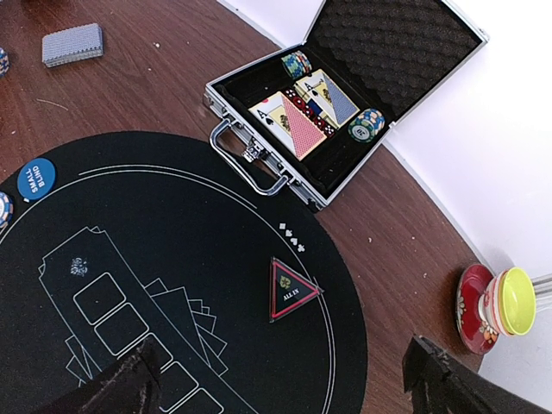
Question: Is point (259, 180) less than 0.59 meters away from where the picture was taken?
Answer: Yep

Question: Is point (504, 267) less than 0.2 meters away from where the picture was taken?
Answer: Nope

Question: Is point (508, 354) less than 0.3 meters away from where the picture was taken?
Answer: Nope

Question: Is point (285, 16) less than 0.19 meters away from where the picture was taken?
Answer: Nope

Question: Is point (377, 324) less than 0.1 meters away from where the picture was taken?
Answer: Nope

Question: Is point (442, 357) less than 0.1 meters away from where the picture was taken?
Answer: Yep

